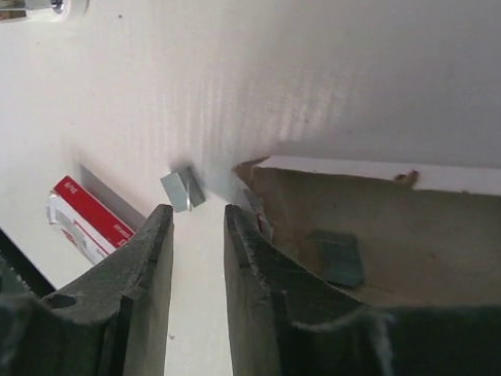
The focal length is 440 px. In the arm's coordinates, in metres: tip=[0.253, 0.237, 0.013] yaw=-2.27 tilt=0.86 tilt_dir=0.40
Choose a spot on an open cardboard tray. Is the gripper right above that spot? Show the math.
Open cardboard tray: pixel (434, 225)
Going straight down, the gripper lands at: (216, 202)
Offset right in the picture ≈ 0.067 m
Offset up in the picture ≈ 0.028 m, after correcting for the viewing angle (in raw pixels, the point is below the landing spot)
Picture right, in the arm's axes = (cos(yaw), sin(yaw)) = (cos(-2.27), sin(-2.27)) = (-0.644, -0.765)
Picture up, in the arm's axes = (-sin(yaw), cos(yaw)) = (0.765, -0.644)
Move = offset right · picture right + offset up · picture up = 0.067 · (-0.644, -0.765) + 0.028 · (0.765, -0.644) = (-0.022, -0.069) m
Goal = tip + move = (0.253, 0.237) + (-0.022, -0.069) = (0.231, 0.168) m
Distance to move = √((-0.022)² + (-0.069)²) = 0.072 m
Lined up (within 0.02 m)? 0.072 ≥ 0.02, so no
